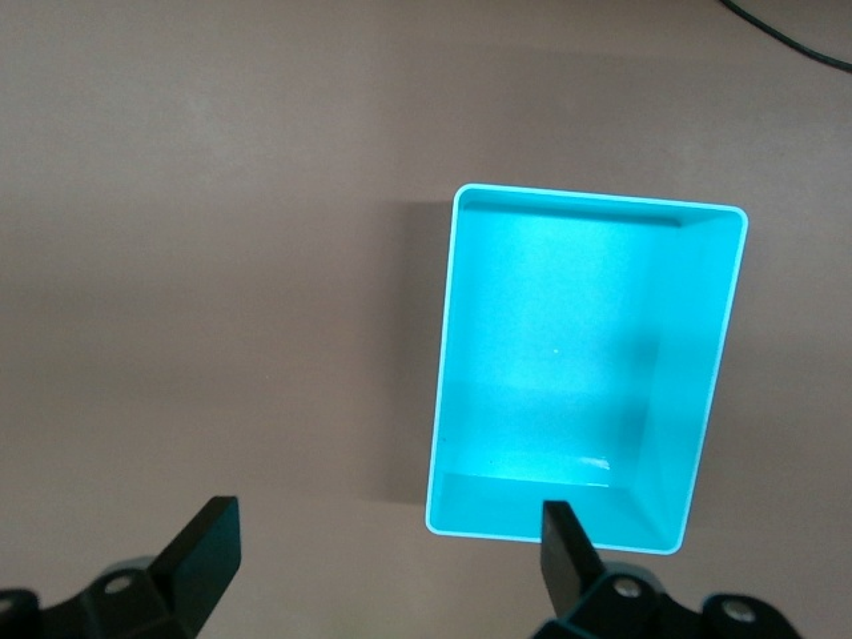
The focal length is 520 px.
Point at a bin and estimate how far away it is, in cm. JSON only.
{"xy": [459, 334], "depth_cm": 54.2}
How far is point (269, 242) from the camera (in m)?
0.530
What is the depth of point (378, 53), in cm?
48.8
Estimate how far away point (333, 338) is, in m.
0.549
